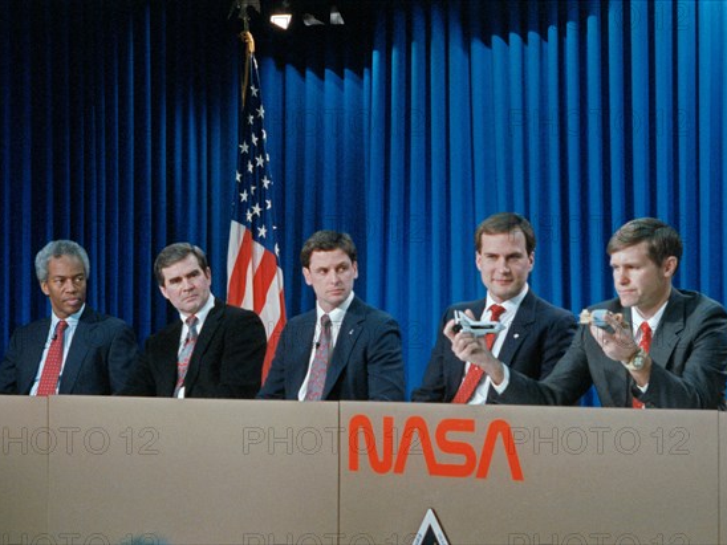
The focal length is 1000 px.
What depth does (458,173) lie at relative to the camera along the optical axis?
5.92m

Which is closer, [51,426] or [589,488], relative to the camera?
[589,488]

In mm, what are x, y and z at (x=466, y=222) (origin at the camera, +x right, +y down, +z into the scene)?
(613, -300, 5936)

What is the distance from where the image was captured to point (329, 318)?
12.3 ft

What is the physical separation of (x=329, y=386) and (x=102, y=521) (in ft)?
3.83

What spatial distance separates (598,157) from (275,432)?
3.55 meters

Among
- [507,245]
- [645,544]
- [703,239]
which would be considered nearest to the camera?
[645,544]

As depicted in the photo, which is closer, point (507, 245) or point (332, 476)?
point (332, 476)

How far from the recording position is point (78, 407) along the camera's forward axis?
8.64 feet

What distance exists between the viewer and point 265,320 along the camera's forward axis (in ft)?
19.0

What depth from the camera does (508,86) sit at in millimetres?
5813

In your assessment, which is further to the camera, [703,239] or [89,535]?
[703,239]

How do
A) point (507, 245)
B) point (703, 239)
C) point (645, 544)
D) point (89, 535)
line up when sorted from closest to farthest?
point (645, 544), point (89, 535), point (507, 245), point (703, 239)

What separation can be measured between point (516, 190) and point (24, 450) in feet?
12.0

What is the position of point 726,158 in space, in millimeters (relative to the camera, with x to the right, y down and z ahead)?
(1870, -588, 5123)

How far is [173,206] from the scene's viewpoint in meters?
6.23

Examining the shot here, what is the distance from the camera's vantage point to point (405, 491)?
2.37 meters

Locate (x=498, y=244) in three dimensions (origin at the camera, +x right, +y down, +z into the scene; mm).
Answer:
(468, -97, 3461)

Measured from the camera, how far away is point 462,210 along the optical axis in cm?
591

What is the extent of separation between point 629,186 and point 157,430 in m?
3.67

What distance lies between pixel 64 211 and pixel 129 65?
98 cm

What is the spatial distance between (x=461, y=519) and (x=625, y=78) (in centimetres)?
383

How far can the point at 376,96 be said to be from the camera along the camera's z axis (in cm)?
617
